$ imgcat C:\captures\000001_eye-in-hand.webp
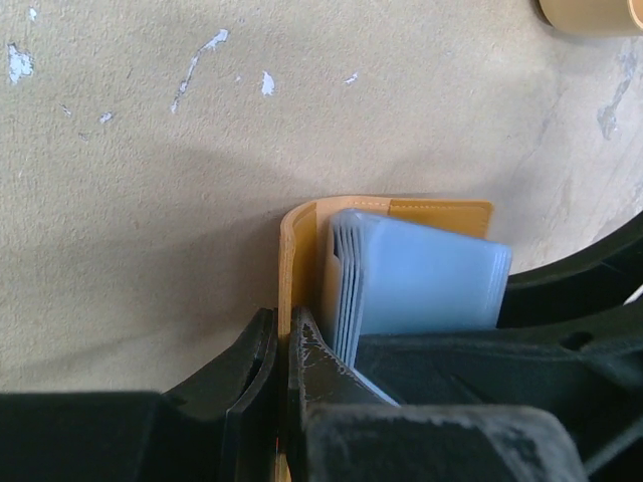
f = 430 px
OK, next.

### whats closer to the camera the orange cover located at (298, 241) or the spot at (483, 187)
Comparing how far the orange cover located at (298, 241) and the spot at (483, 187) are from the camera, the nearer is the orange cover located at (298, 241).

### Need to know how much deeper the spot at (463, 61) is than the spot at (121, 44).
Depth-wise, the spot at (463, 61) exceeds the spot at (121, 44) by 8.4 cm.

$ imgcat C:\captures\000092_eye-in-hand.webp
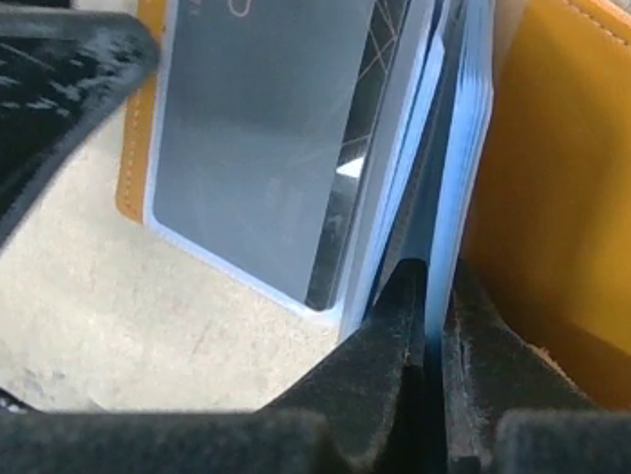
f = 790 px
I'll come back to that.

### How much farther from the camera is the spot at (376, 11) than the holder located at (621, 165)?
The difference in camera distance, the spot at (376, 11) minus the holder located at (621, 165), is 4.9 cm.

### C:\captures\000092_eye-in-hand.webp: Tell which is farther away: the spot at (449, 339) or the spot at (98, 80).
Between the spot at (449, 339) and the spot at (98, 80), the greater distance from the camera belongs to the spot at (98, 80).

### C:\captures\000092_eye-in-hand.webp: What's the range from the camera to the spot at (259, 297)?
The spot at (259, 297) appears at a camera distance of 21.9 cm.

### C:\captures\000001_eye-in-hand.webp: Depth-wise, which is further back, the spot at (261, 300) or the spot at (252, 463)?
Comparing the spot at (252, 463) and the spot at (261, 300), the more distant object is the spot at (261, 300).

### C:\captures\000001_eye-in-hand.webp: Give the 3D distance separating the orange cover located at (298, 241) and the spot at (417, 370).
The spot at (417, 370) lies at a distance from the orange cover located at (298, 241) of about 5.9 cm.

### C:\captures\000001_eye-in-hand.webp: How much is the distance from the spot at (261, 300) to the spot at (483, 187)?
distance from the spot at (261, 300) to the spot at (483, 187) is roughly 14.2 cm

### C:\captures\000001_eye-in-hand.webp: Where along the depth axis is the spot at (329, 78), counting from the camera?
Along the camera's viewing axis, the spot at (329, 78) is 16.0 cm out.

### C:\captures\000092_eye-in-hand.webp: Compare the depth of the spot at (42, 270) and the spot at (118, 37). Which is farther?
Between the spot at (118, 37) and the spot at (42, 270), the one that lies farther from the camera is the spot at (42, 270).

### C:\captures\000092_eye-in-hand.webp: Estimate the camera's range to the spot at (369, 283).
From where the picture was taken, the spot at (369, 283) is about 18.0 cm away.

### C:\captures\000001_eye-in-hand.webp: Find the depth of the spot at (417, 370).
In camera coordinates, the spot at (417, 370) has a depth of 14.4 cm.

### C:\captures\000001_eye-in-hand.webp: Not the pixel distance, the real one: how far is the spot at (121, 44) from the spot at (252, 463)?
The actual distance between the spot at (121, 44) and the spot at (252, 463) is close to 11.2 cm.

